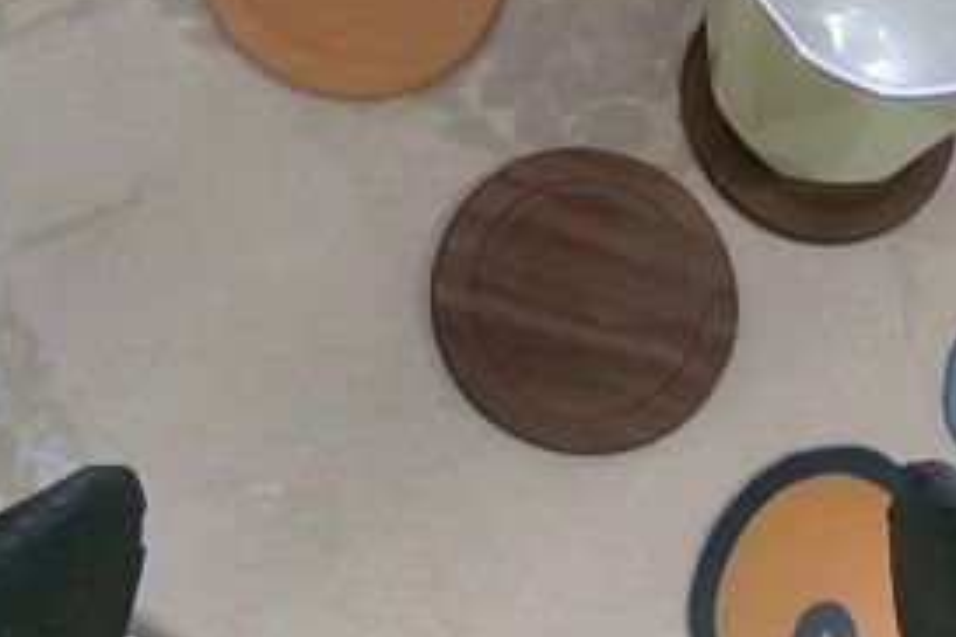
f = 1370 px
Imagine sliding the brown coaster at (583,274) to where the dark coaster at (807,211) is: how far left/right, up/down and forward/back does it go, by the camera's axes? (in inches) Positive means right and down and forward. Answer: [2.7, -0.8, 0.7]
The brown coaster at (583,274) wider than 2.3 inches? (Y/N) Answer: Y
